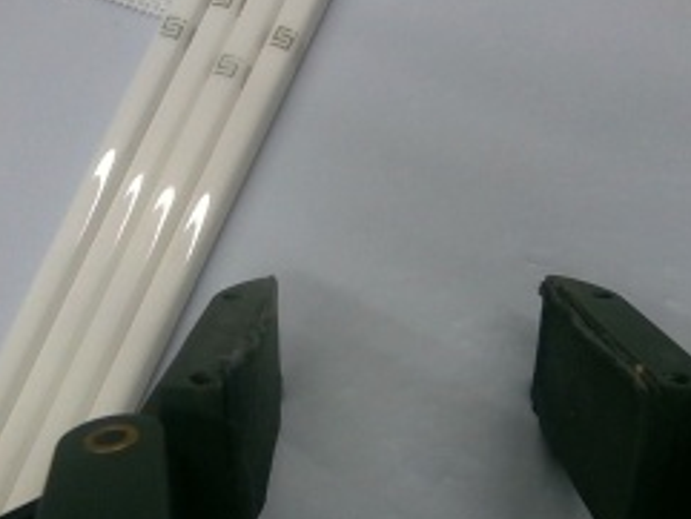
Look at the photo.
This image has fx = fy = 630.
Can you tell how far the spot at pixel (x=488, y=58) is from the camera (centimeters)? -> 13.2
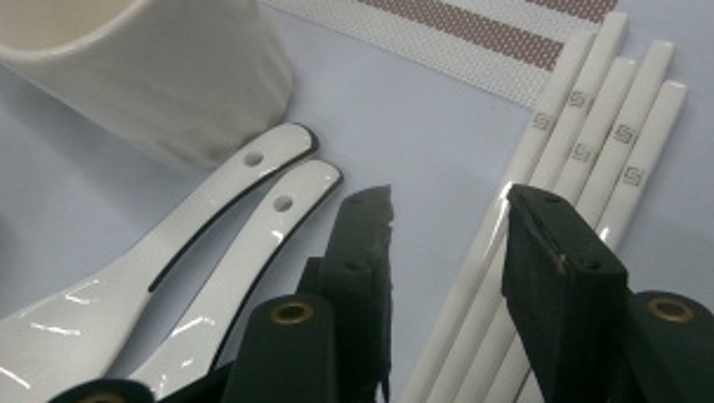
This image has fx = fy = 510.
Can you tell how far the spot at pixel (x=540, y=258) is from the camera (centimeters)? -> 7.8
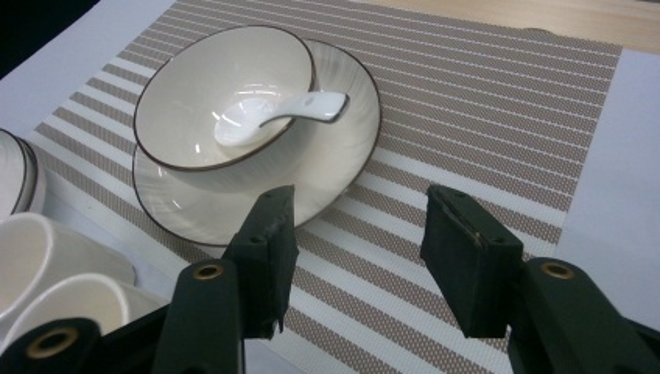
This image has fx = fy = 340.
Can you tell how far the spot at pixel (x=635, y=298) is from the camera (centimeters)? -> 17.2
